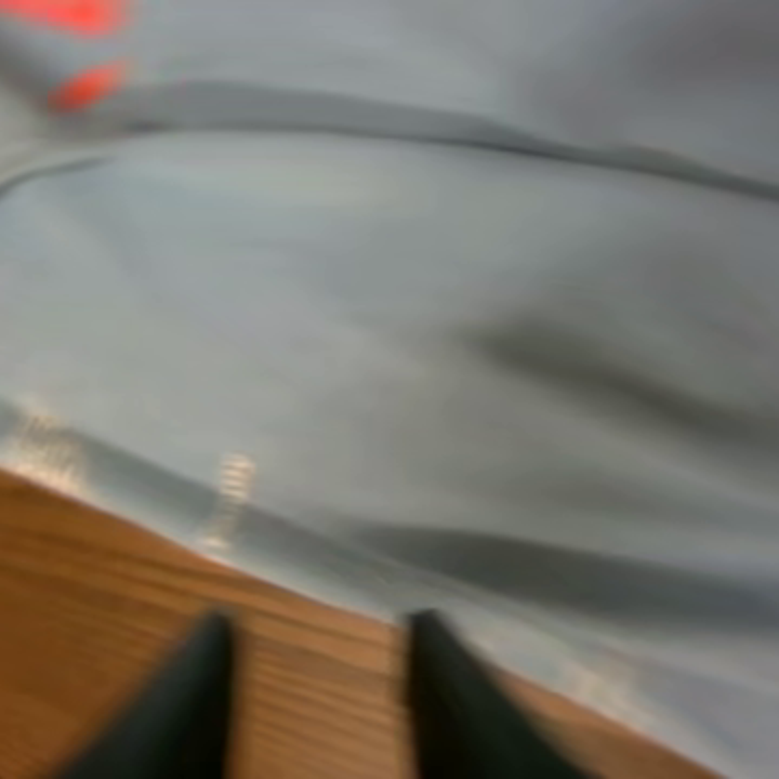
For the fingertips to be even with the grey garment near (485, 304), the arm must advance 0.105 m.
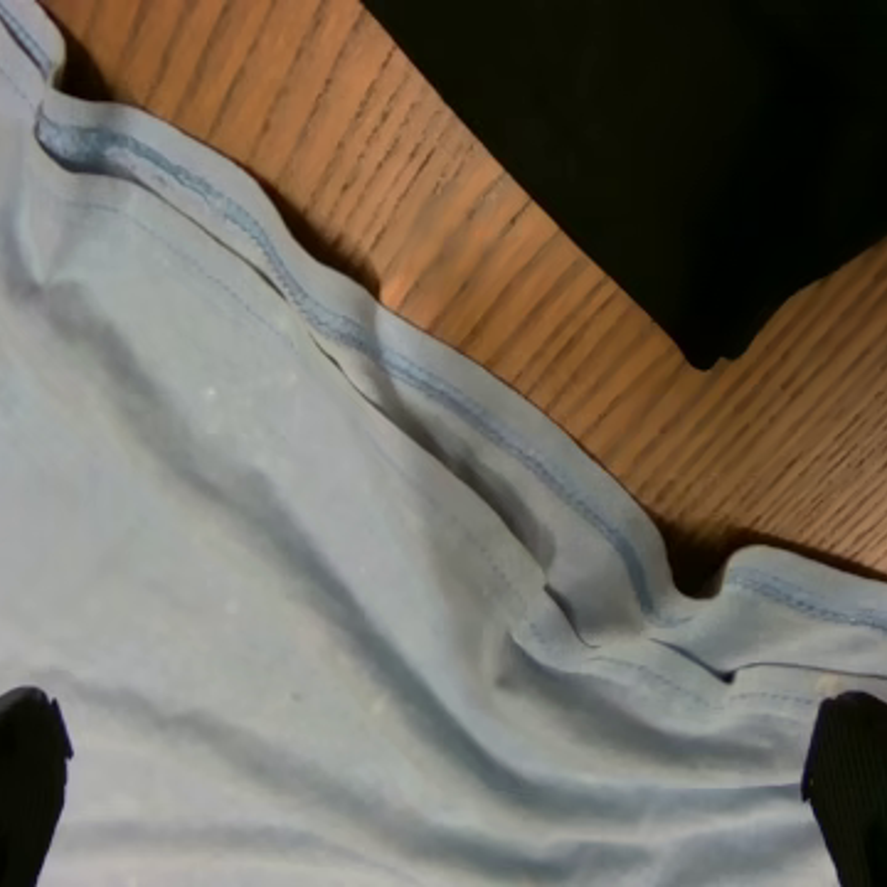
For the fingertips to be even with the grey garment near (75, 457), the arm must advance 0.144 m.
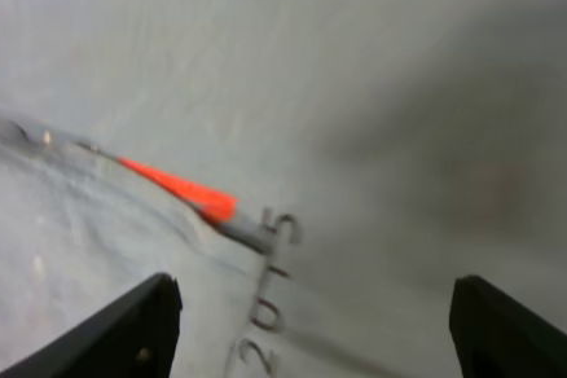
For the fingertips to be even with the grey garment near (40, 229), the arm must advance 0.080 m.
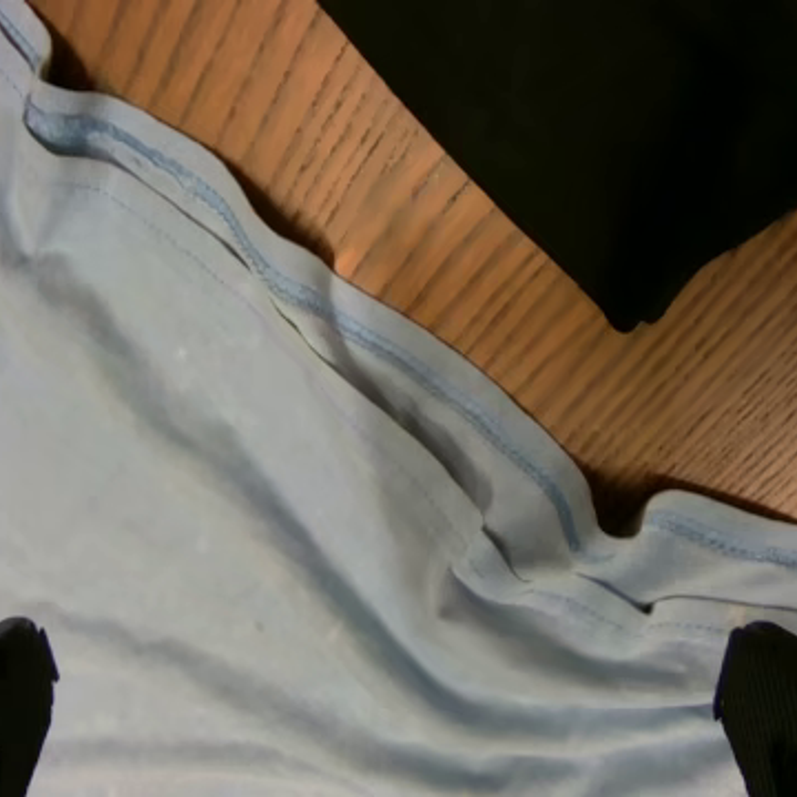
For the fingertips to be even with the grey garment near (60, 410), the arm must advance 0.144 m.
